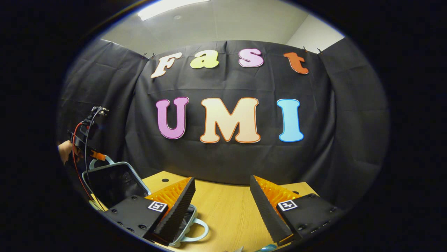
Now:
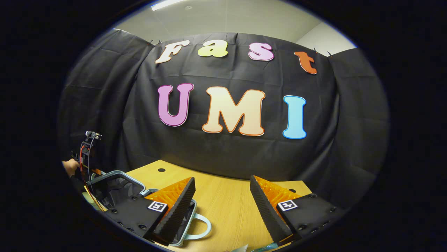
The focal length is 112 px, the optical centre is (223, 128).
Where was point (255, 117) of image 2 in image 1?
[250, 125]
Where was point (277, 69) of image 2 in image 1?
[268, 73]
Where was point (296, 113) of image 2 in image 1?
[291, 116]
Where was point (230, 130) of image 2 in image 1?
[227, 139]
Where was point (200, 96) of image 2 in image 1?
[196, 109]
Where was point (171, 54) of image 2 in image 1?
[166, 67]
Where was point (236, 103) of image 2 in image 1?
[230, 113]
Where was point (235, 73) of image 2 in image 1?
[228, 83]
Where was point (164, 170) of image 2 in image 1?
[167, 180]
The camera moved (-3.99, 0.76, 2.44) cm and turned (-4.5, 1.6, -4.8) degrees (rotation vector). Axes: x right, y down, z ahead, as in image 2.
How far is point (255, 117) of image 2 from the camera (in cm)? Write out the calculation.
Match in image 1: (250, 125)
Lens distortion: small
Without the rotation = (250, 125) rotated by (4.5, -1.6, 4.8) degrees = (247, 118)
Parallax in x = 247 - 255 = -8 px, too small to triangulate
Depth ≈ 63.3 cm
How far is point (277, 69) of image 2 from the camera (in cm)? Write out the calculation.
Match in image 1: (268, 73)
Lens distortion: too large to triangulate
Depth ≈ 62.7 cm
